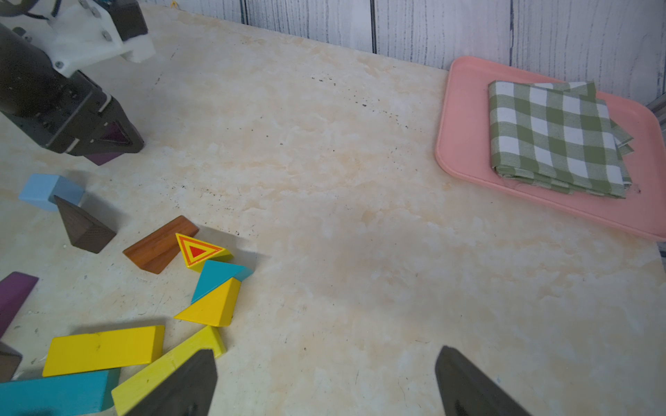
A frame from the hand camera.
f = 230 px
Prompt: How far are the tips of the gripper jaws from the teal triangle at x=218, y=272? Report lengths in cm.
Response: About 16.5 centimeters.

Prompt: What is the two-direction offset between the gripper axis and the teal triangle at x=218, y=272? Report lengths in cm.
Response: Left 10.6 centimeters; down 5.2 centimeters.

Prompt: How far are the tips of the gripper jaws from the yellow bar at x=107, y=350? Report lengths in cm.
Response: About 23.8 centimeters.

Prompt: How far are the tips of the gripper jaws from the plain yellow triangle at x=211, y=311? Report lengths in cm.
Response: About 16.0 centimeters.

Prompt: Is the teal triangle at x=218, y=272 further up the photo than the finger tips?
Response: Yes.

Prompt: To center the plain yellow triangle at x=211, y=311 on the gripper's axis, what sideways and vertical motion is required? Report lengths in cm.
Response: Left 10.7 centimeters; down 7.5 centimeters.

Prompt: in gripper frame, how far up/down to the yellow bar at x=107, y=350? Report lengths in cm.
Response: Down 10.3 centimeters.

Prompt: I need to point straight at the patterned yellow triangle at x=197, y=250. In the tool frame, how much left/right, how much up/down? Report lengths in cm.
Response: Left 13.0 centimeters; down 3.9 centimeters.

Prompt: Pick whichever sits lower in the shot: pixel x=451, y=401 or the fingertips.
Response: Pixel x=451, y=401.

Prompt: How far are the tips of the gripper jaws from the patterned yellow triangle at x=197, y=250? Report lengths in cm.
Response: About 18.8 centimeters.

